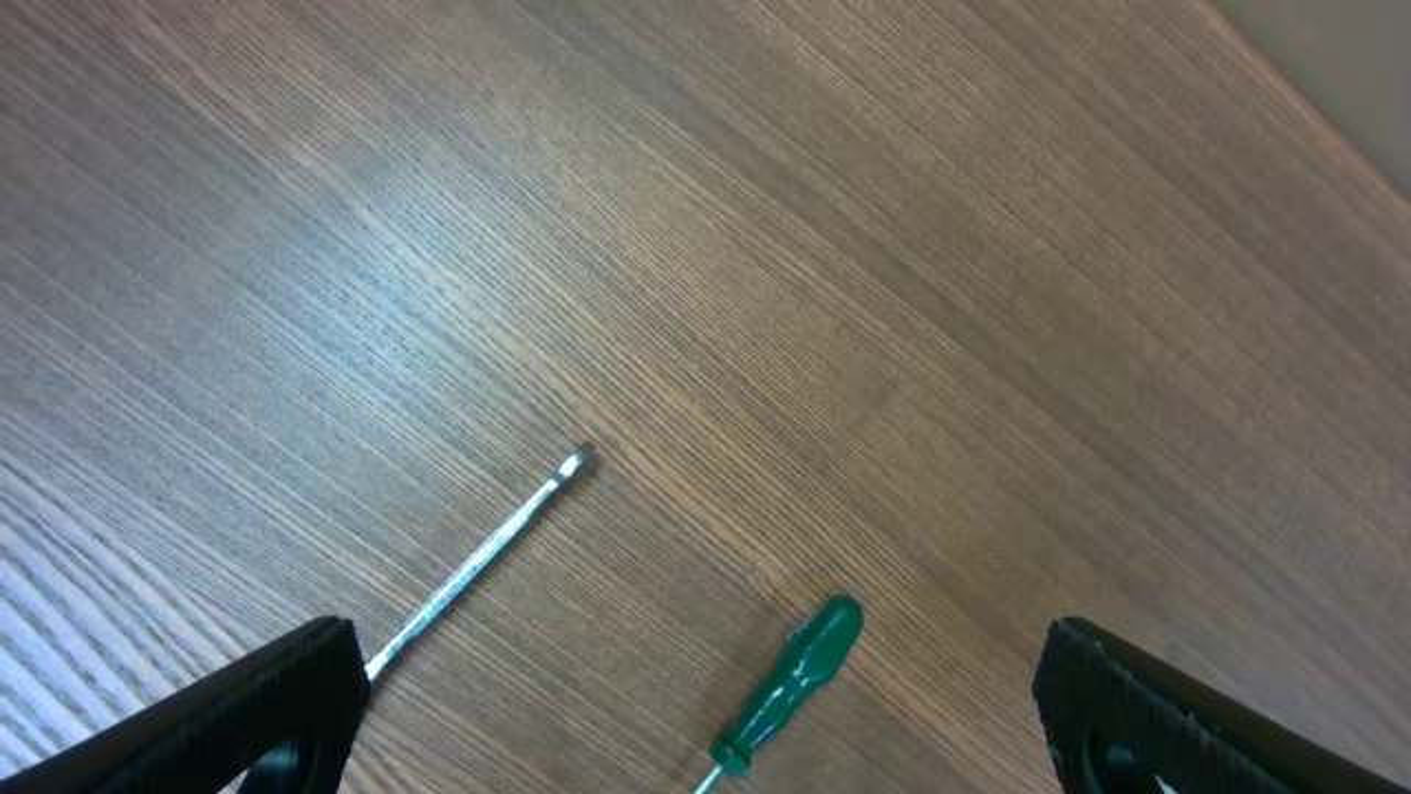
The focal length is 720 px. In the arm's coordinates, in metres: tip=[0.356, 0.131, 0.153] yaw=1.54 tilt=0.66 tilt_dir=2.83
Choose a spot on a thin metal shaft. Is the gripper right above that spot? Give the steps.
Thin metal shaft: at (576, 464)
Spot straight below the gripper: (602, 572)
Gap right in the image ≈ -0.011 m
Gap up in the image ≈ 0.038 m
Image right, in the arm's axes = (cos(yaw), sin(yaw)) = (cos(1.54), sin(1.54)) = (0.031, 1.000)
Image up, in the arm's axes = (-sin(yaw), cos(yaw)) = (-1.000, 0.031)
Move = gap right × image right + gap up × image up = -0.011 × (0.031, 1.000) + 0.038 × (-1.000, 0.031) = (-0.038, -0.010) m
New position = tip + move = (0.356, 0.131) + (-0.038, -0.010) = (0.318, 0.121) m
Length of the move = √((-0.038)² + (-0.010)²) = 0.039 m
Lined up (within 0.02 m)? 0.039 ≥ 0.02, so no
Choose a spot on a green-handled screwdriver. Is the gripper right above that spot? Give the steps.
Green-handled screwdriver: at (821, 640)
Spot straight below the gripper: (602, 572)
Gap right in the image ≈ 0.078 m
Gap up in the image ≈ -0.024 m
Image right, in the arm's axes = (cos(yaw), sin(yaw)) = (cos(1.54), sin(1.54)) = (0.031, 1.000)
Image up, in the arm's axes = (-sin(yaw), cos(yaw)) = (-1.000, 0.031)
Move = gap right × image right + gap up × image up = 0.078 × (0.031, 1.000) + (-0.024) × (-1.000, 0.031) = (0.026, 0.077) m
New position = tip + move = (0.356, 0.131) + (0.026, 0.077) = (0.382, 0.208) m
Length of the move = √(0.026² + 0.077²) = 0.081 m
Lined up (within 0.02 m)? 0.081 ≥ 0.02, so no
